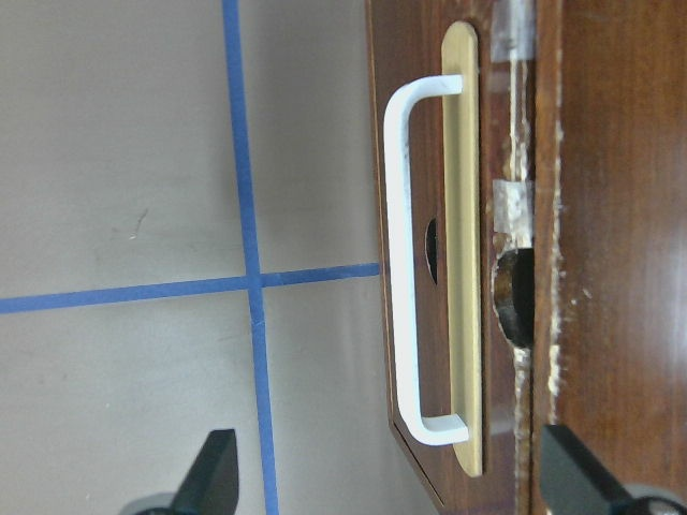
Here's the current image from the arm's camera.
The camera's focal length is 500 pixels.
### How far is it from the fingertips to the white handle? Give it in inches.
approx 3.5 inches

